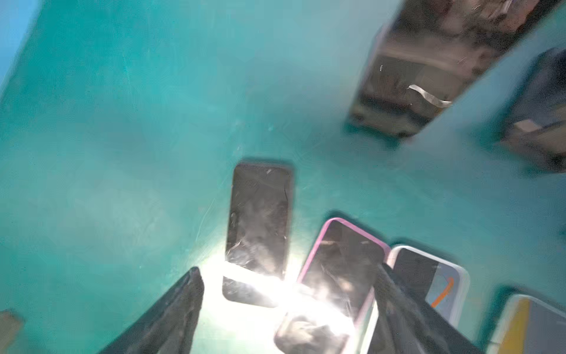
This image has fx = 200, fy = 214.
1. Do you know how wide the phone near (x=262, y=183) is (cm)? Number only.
7.1
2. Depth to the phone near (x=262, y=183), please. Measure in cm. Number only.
23.6
